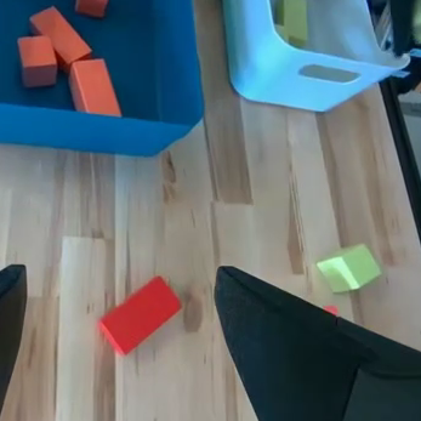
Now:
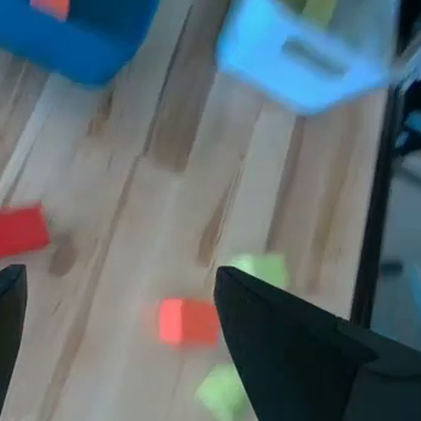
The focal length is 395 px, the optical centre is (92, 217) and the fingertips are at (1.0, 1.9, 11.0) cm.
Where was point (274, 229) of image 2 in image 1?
[340, 220]
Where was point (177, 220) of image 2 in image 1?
[264, 244]
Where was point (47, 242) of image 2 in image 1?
[180, 305]
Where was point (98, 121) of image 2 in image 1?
[169, 185]
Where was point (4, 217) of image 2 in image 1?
[138, 300]
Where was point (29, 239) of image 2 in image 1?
[166, 309]
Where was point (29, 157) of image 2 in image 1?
[129, 239]
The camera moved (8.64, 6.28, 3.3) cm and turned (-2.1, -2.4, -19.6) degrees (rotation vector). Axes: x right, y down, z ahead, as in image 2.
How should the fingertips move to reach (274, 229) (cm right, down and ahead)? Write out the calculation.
Match in image 1: (340, 220)
Lens distortion: small
With the camera's turn undone = (340, 220) rotated by (2.1, 2.4, 19.6) degrees = (349, 294)
Disparity in x = 349 - 274 = 75 px
Pixels from centre = 349 - 92 = 257 px
Depth = (focal length × move right - pixels from centre × move ahead) / disparity = (395 × 8.64 - 257 × 3.3) / 75 = (3412.8 - 848.1) / 75 = 2564.7 / 75 = 34.2 cm
Right of the camera ≈ 15.9 cm
Down from the camera ≈ 1.1 cm
Offset = (right, down, depth) - fingertips = (15.9, 1.1, 34.2) - (1.0, 1.9, 11.0) = (14.9, -0.8, 23.2) cm
Would the fingertips close on that exact spot? no
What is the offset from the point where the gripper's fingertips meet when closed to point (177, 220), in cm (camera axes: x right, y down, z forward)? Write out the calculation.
Match in image 1: (264, 244)
Lens distortion: small
With the camera's turn undone = (264, 244) rotated by (2.1, 2.4, 19.6) degrees = (266, 290)
Disparity in x = 266 - 177 = 89 px
Pixels from centre = 266 - 92 = 174 px
Depth = (focal length × move right - pixels from centre × move ahead) / disparity = (395 × 8.64 - 174 × 3.3) / 89 = (3412.8 - 574.2) / 89 = 2838.6 / 89 = 31.9 cm
Right of the camera = (x - centre x) × depth / focal length = (177 - 92) × 31.9 / 395 = 6.9 cm
Down from the camera = (y - centre y) × depth / focal length = (220 - 217) × 31.9 / 395 = 0.2 cm
Offset = (right, down, depth) - fingertips = (6.9, 0.2, 31.9) - (1.0, 1.9, 11.0) = (5.9, -1.7, 20.9) cm
Would the fingertips close on that exact spot? no
